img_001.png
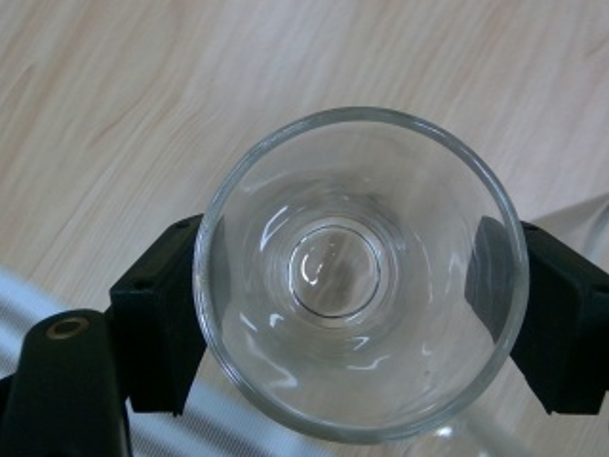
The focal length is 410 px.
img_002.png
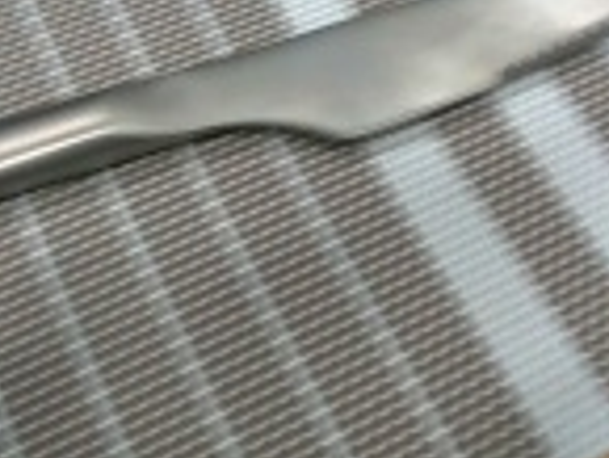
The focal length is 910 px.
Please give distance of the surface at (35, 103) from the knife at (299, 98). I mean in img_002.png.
1.7 inches
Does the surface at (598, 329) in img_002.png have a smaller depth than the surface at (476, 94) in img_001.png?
Yes
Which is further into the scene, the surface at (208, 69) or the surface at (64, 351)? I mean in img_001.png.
The surface at (208, 69)
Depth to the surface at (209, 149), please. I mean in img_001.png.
9.1 inches
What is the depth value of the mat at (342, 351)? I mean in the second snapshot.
5.0 inches
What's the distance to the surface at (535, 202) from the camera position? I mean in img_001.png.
8.4 inches
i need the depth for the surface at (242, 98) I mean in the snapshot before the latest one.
9.2 inches
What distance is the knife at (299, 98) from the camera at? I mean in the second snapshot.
5.6 inches
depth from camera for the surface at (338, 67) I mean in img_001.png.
9.1 inches
